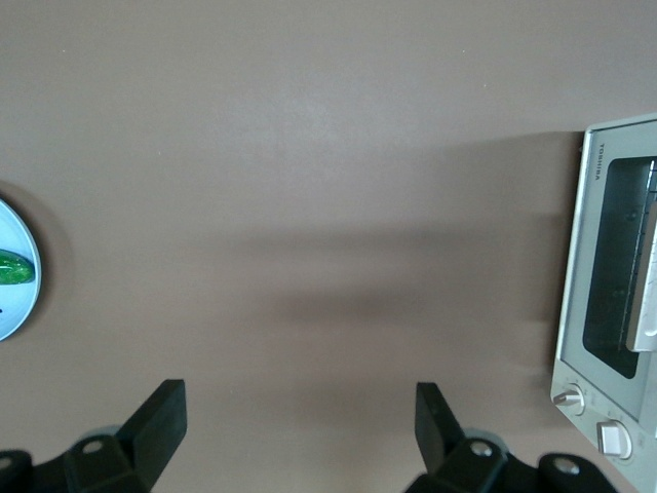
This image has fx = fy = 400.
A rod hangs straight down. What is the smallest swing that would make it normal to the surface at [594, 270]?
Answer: ~90 deg
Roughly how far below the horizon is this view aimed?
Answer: ~80 deg
